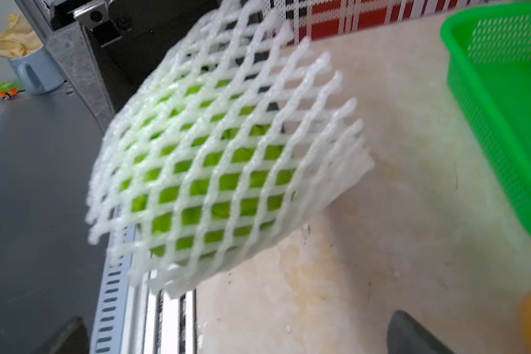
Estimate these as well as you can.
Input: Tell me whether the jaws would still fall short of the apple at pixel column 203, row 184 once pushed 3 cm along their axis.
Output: no
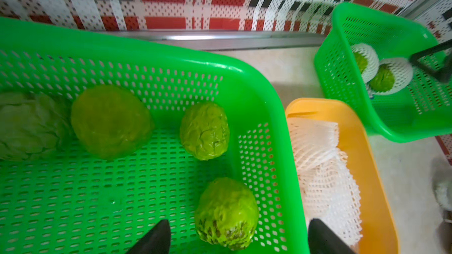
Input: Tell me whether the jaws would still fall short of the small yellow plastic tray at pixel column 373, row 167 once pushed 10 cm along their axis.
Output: yes
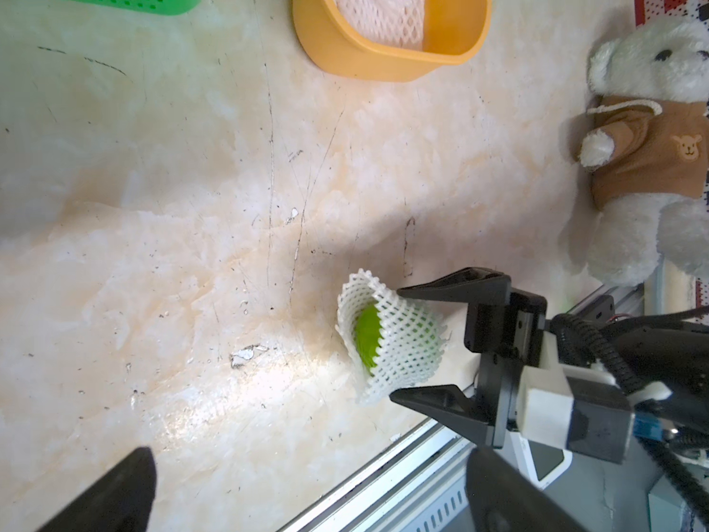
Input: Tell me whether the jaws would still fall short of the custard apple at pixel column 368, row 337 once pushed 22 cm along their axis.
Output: no
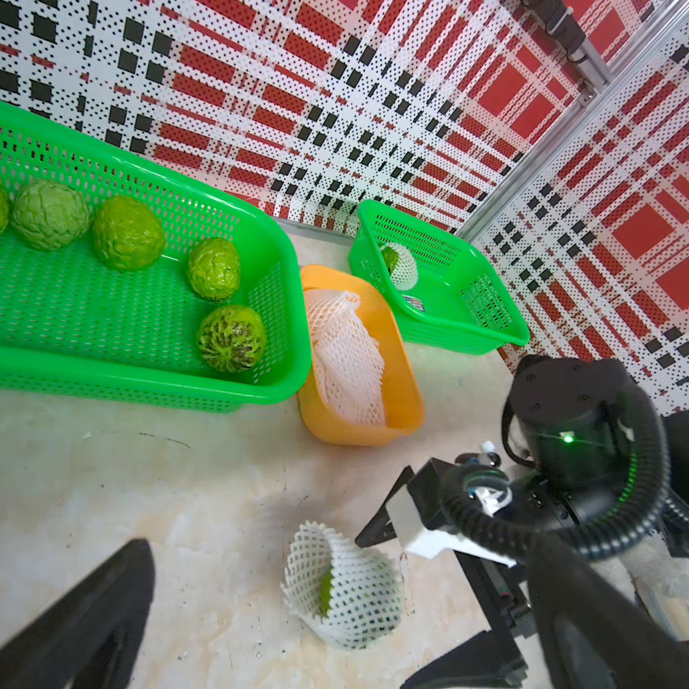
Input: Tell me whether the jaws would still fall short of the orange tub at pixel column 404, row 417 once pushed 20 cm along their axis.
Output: yes
